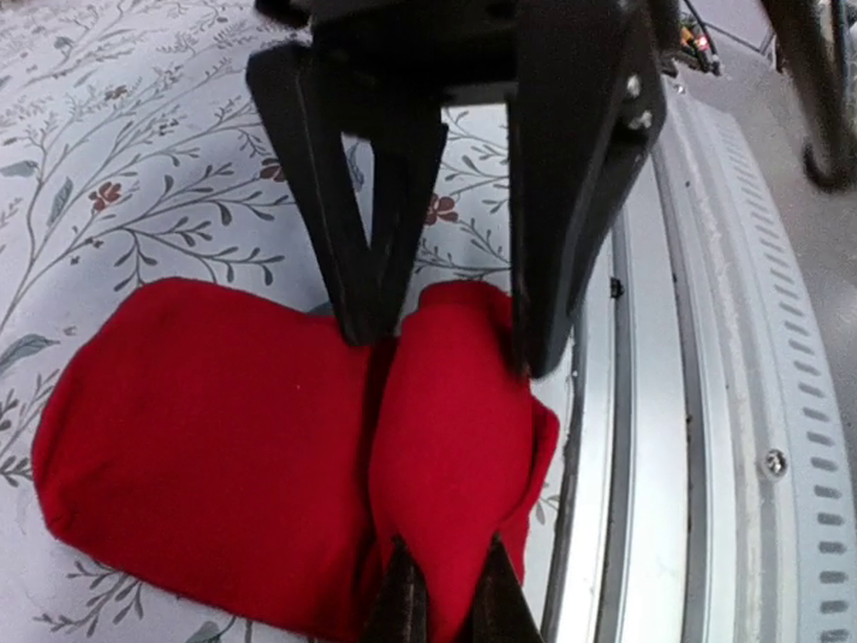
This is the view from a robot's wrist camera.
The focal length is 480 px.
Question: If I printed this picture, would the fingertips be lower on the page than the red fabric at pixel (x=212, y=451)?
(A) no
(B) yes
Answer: B

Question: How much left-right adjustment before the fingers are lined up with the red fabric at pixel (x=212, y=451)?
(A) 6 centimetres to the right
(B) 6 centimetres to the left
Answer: B

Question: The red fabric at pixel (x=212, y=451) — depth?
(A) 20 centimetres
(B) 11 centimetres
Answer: B

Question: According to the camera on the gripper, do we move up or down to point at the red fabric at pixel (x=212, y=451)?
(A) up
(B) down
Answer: A

